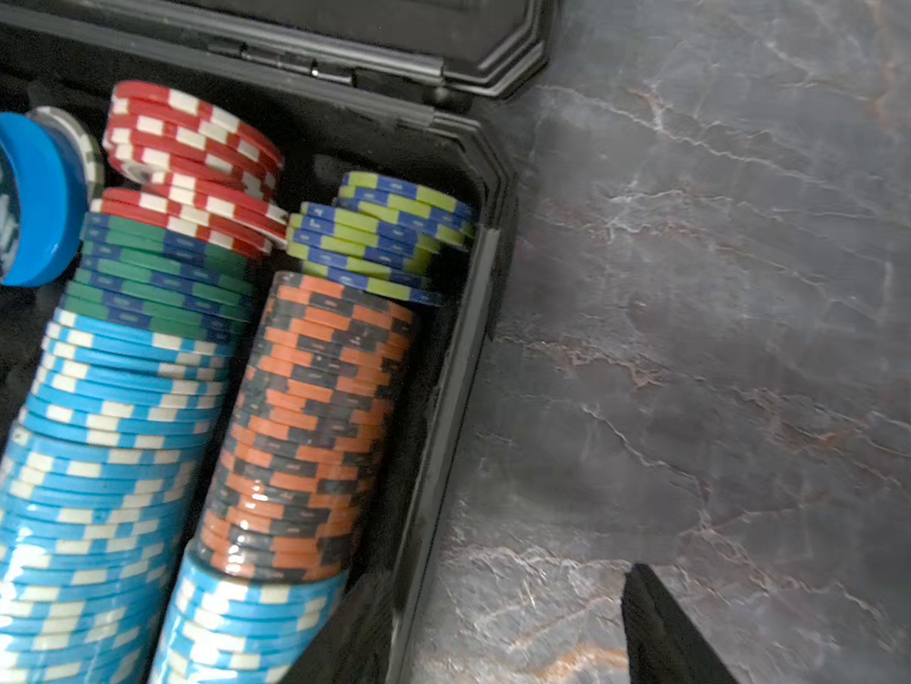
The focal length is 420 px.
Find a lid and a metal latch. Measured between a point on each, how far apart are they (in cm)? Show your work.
Lid: pixel (464, 45), depth ≈ 11.5 cm
Metal latch: pixel (276, 58), depth ≈ 11.6 cm
Offset across the image ≈ 5.2 cm
Depth offset = 11.6 − 11.5 = 0.1 cm
Straight-line distance = √(offset across the image² + depth offset²) = √(5.2² + 0.1²) = 5.2 cm
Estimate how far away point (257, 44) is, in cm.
11.7
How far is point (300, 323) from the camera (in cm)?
10.2
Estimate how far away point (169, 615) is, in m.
0.100
